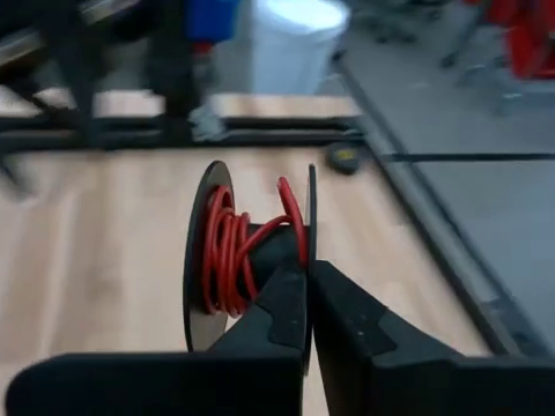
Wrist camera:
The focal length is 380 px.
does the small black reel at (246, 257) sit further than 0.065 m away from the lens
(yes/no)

yes

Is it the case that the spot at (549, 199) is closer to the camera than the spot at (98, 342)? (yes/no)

no

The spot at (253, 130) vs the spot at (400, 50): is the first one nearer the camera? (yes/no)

yes

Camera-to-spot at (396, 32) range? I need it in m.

The spot at (396, 32) sits about 3.497 m away.

